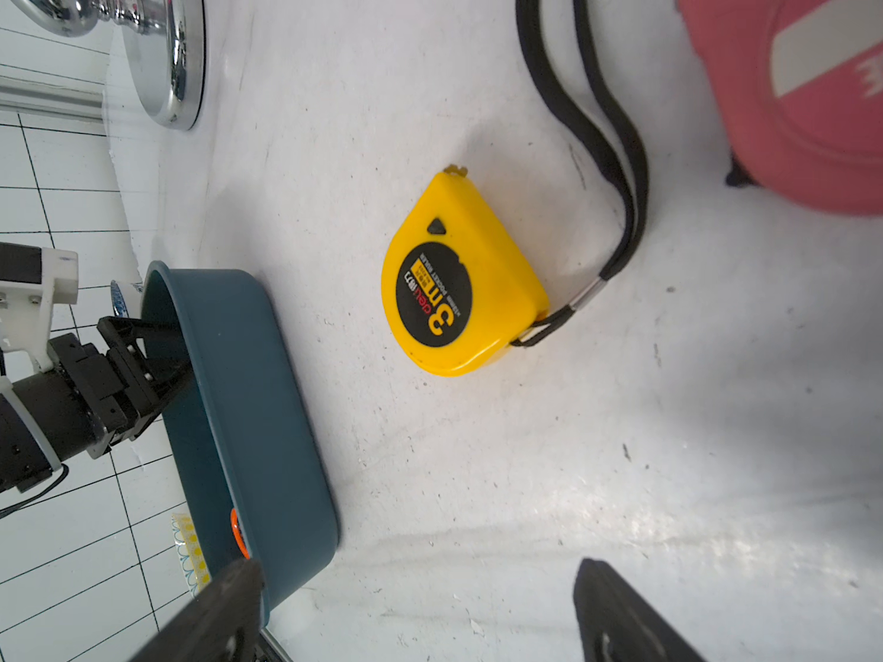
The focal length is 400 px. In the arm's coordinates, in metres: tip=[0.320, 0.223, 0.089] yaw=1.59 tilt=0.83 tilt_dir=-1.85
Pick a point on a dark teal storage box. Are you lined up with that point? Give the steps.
Dark teal storage box: pixel (241, 440)
Where the gripper would land if lowered straight down: (569, 469)
Offset right in the image ~ -0.187 m
Offset up in the image ~ -0.038 m, after correcting for the viewing angle (in raw pixels, the point is above the landing spot)
Image right, in the arm's axes = (cos(yaw), sin(yaw)) = (cos(1.59), sin(1.59)) = (-0.019, 1.000)
Image up, in the arm's axes = (-sin(yaw), cos(yaw)) = (-1.000, -0.019)
Move = offset right * image right + offset up * image up = -0.187 * (-0.019, 1.000) + (-0.038) * (-1.000, -0.019) = (0.042, -0.186) m
New position = tip + move = (0.320, 0.223) + (0.042, -0.186) = (0.362, 0.037) m
Distance to move = sqrt(0.042**2 + (-0.186)**2) = 0.191 m
Lined up (within 0.02 m)? 0.191 >= 0.02, so no
